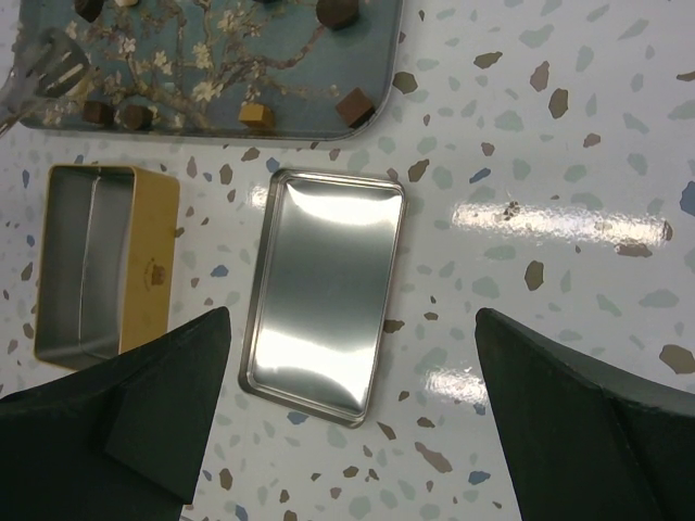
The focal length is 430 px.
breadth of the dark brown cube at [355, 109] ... 24 millimeters
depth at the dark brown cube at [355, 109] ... 320 millimeters
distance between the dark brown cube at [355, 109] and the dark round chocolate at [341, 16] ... 75 millimeters
